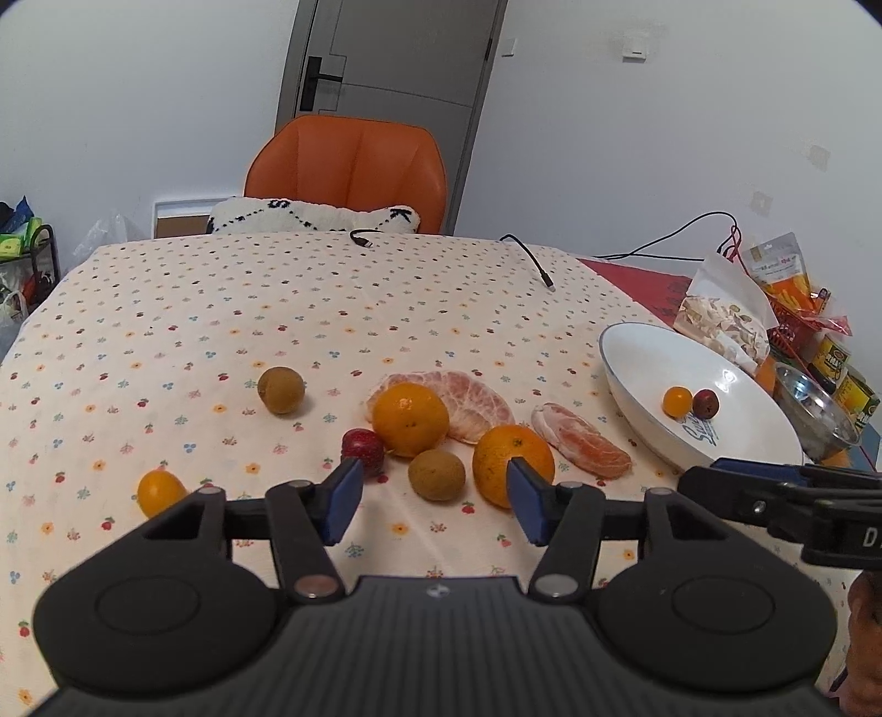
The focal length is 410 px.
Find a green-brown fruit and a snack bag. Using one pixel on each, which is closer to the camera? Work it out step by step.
Green-brown fruit: at (436, 474), depth ≈ 19.0 cm
Snack bag: at (776, 265), depth ≈ 63.0 cm
Compare the depths: 19.0 < 63.0
Closer: green-brown fruit
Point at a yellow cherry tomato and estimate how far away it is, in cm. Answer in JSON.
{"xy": [678, 399], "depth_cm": 28.7}
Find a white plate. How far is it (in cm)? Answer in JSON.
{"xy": [647, 359], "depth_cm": 34.4}
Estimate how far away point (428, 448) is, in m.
0.209
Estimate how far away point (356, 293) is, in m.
0.374
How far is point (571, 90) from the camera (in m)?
1.136
